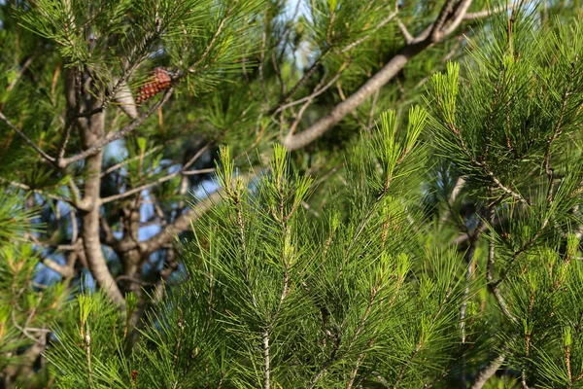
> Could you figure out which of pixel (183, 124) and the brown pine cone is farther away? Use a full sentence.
Of the pair pixel (183, 124) and the brown pine cone, the one farther out is pixel (183, 124).
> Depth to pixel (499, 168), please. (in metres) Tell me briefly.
Pixel (499, 168) sits 1.57 metres from the camera.
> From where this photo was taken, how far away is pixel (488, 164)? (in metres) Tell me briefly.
Measured from the camera, pixel (488, 164) is 1.57 metres away.
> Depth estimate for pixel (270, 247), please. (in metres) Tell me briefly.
In camera coordinates, pixel (270, 247) has a depth of 1.46 metres.
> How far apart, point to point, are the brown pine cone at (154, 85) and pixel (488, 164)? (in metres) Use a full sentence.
The estimated distance from pixel (488, 164) to the brown pine cone at (154, 85) is 0.60 metres.
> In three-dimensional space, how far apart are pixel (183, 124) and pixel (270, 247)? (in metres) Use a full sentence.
A straight line from pixel (183, 124) to pixel (270, 247) would be 0.89 metres long.
